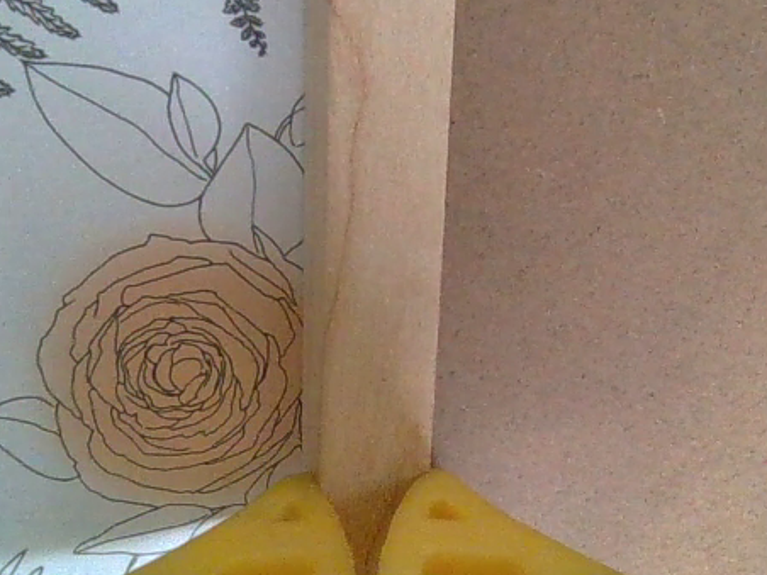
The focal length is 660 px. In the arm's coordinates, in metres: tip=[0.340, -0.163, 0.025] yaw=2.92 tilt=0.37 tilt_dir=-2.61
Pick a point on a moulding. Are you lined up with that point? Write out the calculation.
Moulding: at (382, 173)
Going straight down, the gripper lands at: (352, 491)
Offset right in the image ~ 0.003 m
Offset up in the image ~ 0.048 m
Image right, in the arm's axes = (cos(yaw), sin(yaw)) = (cos(2.92), sin(2.92)) = (-0.976, 0.220)
Image up, in the arm's axes = (-sin(yaw), cos(yaw)) = (-0.220, -0.976)
Move = offset right * image right + offset up * image up = 0.003 * (-0.976, 0.220) + 0.048 * (-0.220, -0.976) = (-0.013, -0.046) m
New position = tip + move = (0.340, -0.163) + (-0.013, -0.046) = (0.327, -0.209) m
Length of the move = sqrt((-0.013)**2 + (-0.046)**2) = 0.048 m
Lined up (within 0.02 m)? 0.048 >= 0.02, so no
